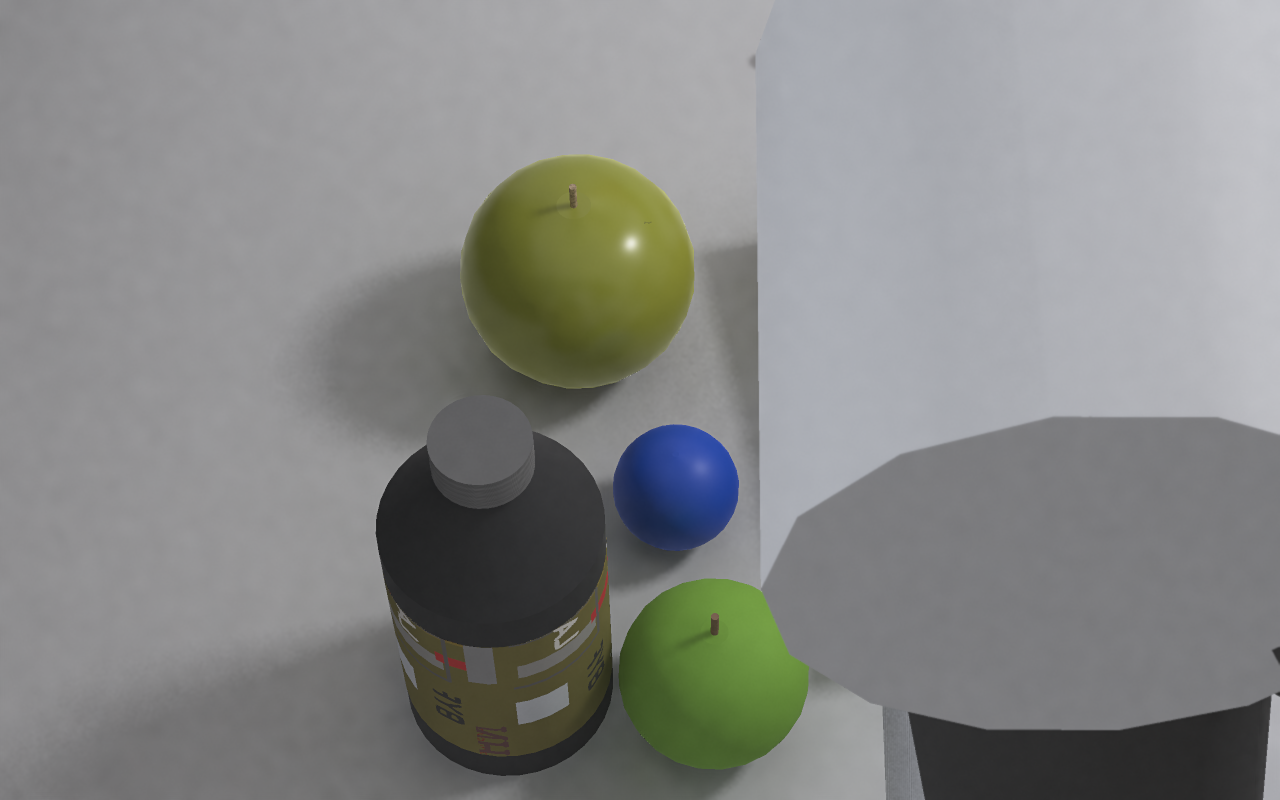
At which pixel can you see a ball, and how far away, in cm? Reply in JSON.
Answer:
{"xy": [675, 487], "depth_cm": 81.7}

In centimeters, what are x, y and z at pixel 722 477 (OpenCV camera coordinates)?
(2.7, 2.6, 82.4)

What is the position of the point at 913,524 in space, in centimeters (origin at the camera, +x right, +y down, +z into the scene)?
(4.3, 2.0, 39.2)

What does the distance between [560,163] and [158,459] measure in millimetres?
177

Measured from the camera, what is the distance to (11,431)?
34.67 inches

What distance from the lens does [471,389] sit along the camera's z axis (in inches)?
34.94

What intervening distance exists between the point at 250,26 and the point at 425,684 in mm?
332

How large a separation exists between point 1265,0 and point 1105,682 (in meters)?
0.121

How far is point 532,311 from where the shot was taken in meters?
0.833

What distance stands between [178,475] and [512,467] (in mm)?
218

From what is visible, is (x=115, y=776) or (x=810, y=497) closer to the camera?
(x=810, y=497)

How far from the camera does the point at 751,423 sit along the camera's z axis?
0.878 m

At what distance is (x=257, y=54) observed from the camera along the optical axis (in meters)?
0.976

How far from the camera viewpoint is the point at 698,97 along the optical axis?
0.960 meters

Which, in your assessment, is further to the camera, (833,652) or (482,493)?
(482,493)

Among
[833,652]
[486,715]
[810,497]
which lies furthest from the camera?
[486,715]

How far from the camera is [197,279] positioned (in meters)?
0.916

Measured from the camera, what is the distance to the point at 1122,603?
413mm
